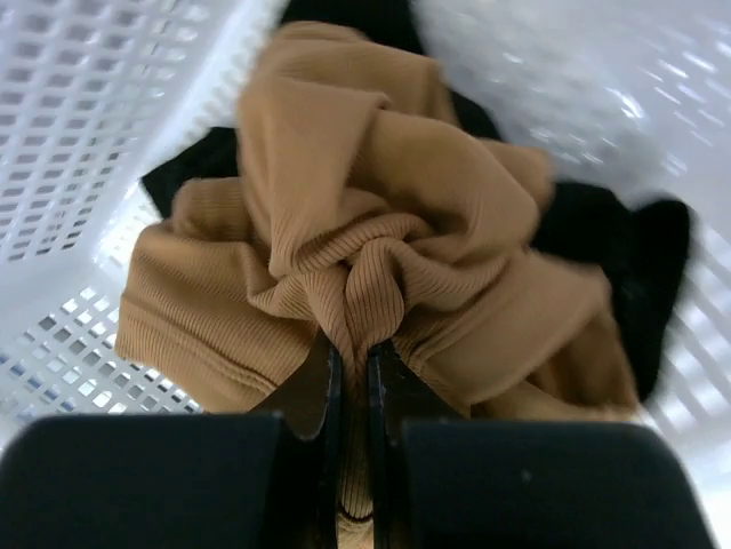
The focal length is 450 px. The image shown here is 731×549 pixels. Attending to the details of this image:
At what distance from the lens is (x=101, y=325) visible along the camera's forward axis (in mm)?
269

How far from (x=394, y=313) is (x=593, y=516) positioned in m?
0.086

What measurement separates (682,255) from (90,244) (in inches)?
12.09

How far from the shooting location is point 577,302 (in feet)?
0.453

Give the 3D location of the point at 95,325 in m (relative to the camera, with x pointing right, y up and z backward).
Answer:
(-0.164, -0.028, -0.266)

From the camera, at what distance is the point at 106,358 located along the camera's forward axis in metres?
0.264

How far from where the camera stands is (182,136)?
23.0 centimetres

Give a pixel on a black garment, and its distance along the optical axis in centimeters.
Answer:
(617, 252), 18.2 centimeters

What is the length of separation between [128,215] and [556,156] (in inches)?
9.20

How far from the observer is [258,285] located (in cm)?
14.2

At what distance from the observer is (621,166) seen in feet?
0.634

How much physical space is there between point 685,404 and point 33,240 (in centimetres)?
35.5

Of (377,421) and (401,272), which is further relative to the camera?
(401,272)

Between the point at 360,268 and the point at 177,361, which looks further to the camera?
the point at 177,361

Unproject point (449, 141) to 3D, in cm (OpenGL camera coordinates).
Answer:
(2.3, 3.9, -12.5)

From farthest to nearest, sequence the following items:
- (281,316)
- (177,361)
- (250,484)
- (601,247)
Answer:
(601,247), (177,361), (281,316), (250,484)

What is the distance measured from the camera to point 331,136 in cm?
12.6

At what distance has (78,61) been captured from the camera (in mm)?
161
